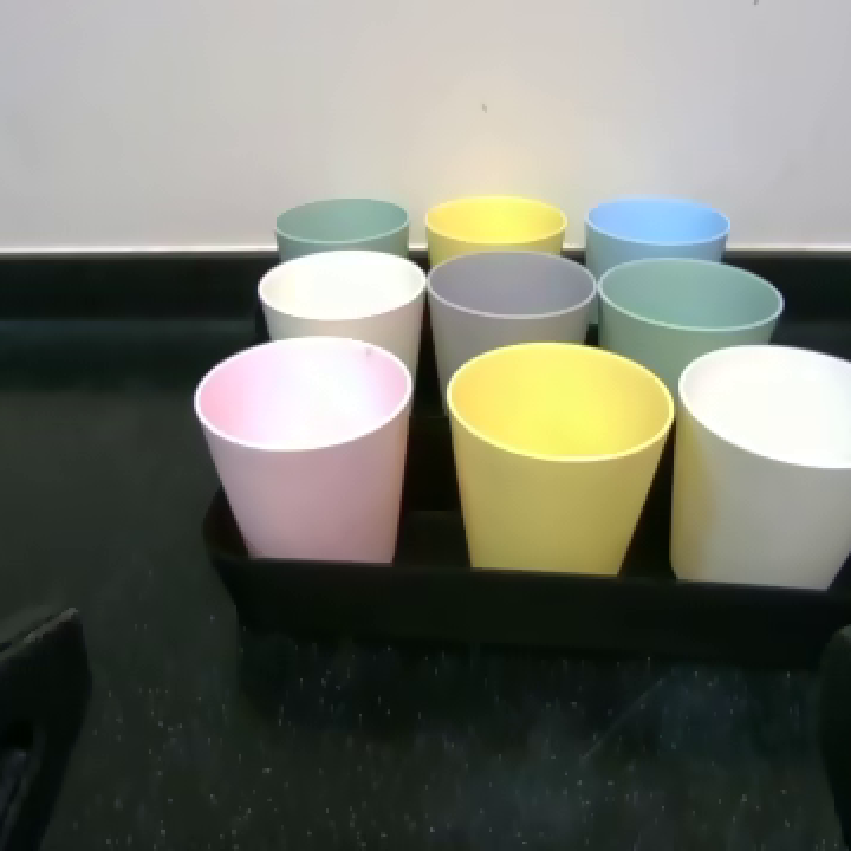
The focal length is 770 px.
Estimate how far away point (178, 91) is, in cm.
47.6
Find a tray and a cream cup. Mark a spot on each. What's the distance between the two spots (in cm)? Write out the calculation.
Tray: at (585, 611), depth ≈ 27.3 cm
Cream cup: at (790, 462), depth ≈ 23.6 cm
Gap across the image ≈ 7.8 cm
Depth gap = 27.3 − 23.6 = 3.7 cm
Straight-line distance = √(gap across the image² + depth gap²) = √(7.8² + 3.7²) = 8.6 cm
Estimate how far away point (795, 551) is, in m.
0.26
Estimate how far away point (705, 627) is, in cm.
27.2
